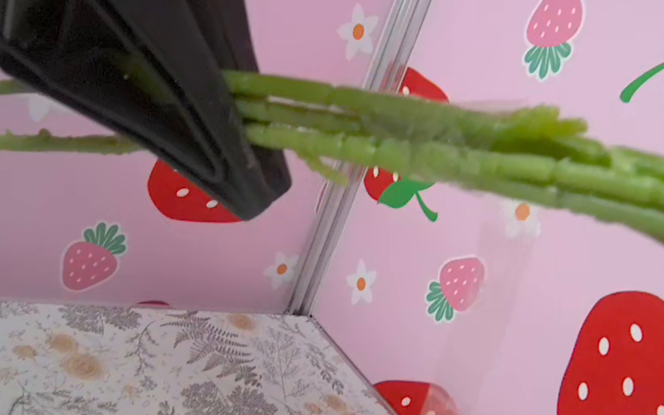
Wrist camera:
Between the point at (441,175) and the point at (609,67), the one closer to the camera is the point at (441,175).
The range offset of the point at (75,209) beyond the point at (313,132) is 53.5 centimetres.
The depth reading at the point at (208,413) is 54.0 centimetres.
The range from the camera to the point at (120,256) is 71.3 centimetres.
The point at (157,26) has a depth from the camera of 11.8 centimetres.
